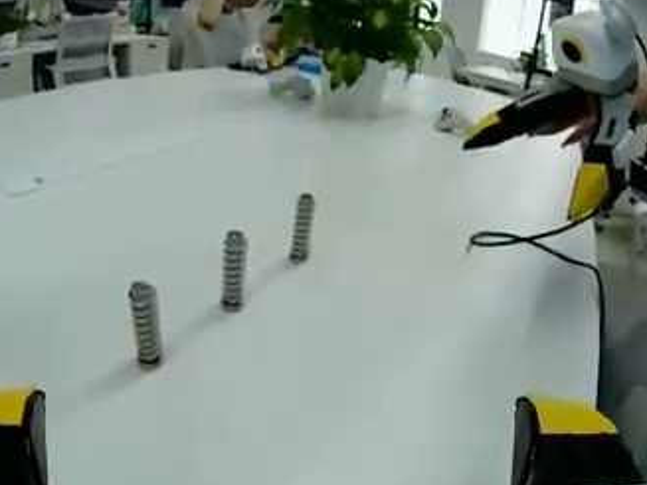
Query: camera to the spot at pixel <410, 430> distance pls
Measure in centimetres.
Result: 21.9 cm.
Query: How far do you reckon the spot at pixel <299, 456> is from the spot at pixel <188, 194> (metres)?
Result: 0.323 m.
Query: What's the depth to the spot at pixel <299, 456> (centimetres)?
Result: 19.7 cm.
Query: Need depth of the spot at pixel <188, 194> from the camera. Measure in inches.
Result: 17.3 in.
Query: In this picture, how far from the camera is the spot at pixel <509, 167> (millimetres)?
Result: 701 mm.
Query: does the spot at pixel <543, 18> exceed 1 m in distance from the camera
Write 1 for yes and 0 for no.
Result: 1
